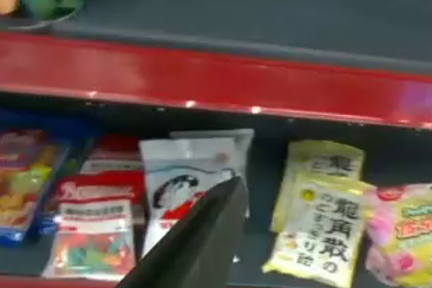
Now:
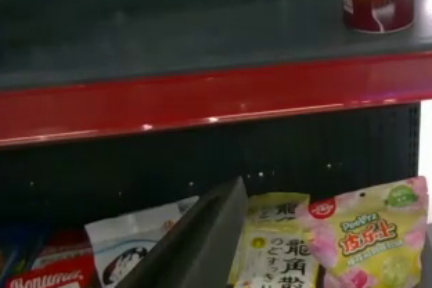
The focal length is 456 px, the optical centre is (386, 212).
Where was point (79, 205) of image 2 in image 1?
[135, 112]
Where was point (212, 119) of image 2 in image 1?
[326, 117]
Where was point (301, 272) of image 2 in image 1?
[345, 235]
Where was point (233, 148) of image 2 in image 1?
hidden
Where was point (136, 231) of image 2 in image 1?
[189, 157]
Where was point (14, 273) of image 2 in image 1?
[66, 172]
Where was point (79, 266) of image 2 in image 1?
[131, 182]
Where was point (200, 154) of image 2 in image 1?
hidden
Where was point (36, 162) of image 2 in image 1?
hidden
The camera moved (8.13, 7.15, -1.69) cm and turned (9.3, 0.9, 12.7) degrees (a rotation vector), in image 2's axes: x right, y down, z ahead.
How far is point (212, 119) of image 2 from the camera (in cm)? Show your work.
Same point in image 1: (326, 117)
Lens distortion: small
With the camera's turn undone = (326, 117) rotated by (-9.3, -0.9, -12.7) degrees = (309, 208)
Disparity in x = 309 − 212 = 97 px
Pixels from centre = 309 − 386 = -77 px
Depth = (focal length × move right − pixels from centre × move ahead) / disparity = (456 × 8.13 − (-77) × (-1.69)) / 97 = (3707.28 − 130.13) / 97 = 3577.15 / 97 = 36.9 cm
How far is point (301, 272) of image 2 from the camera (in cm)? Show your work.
Same point in image 1: (345, 235)
Lens distortion: small
With the camera's turn undone = (345, 235) rotated by (-9.3, -0.9, -12.7) degrees = (351, 320)
Disparity in x = 351 − 301 = 50 px
Pixels from centre = 351 − 386 = -35 px
Depth = (focal length × move right − pixels from centre × move ahead) / disparity = (456 × 8.13 − (-35) × (-1.69)) / 50 = (3707.28 − 59.15) / 50 = 3648.13 / 50 = 73.0 cm
